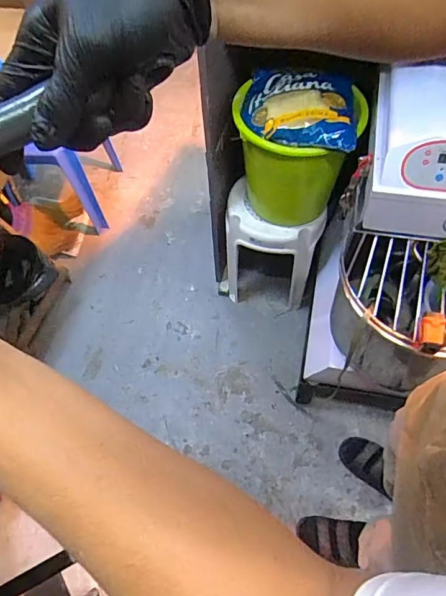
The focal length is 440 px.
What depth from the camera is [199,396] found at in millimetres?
1528

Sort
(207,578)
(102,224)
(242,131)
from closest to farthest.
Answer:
1. (207,578)
2. (242,131)
3. (102,224)

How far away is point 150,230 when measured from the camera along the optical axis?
75.66 inches

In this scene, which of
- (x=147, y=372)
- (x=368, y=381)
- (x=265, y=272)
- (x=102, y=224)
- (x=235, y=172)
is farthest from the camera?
(x=102, y=224)

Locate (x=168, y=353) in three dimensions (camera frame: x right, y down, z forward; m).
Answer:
(-0.198, 0.201, 1.609)

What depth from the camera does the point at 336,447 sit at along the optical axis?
1.408 metres

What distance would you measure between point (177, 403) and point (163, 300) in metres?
0.420

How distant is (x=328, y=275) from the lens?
4.674 feet

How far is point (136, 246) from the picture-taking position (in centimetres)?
188.6

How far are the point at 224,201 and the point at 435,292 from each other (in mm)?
755

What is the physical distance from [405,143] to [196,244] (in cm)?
111.5

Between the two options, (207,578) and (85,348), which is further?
(85,348)

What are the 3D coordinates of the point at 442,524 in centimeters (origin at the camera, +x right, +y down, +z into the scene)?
(27.6, 28.4, 55.4)

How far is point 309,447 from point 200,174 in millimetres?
1286

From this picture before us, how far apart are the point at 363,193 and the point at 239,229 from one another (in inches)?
17.19

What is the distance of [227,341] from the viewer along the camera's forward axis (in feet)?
5.348

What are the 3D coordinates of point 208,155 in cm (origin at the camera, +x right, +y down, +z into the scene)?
(-4.0, -38.8, 120.7)

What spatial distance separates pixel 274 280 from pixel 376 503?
2.756 ft

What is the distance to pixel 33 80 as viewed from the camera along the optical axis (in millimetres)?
266

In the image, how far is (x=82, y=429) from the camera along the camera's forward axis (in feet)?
0.731

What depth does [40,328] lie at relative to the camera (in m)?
1.620

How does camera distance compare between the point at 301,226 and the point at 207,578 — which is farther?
the point at 301,226

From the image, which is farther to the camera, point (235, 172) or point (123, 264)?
point (123, 264)
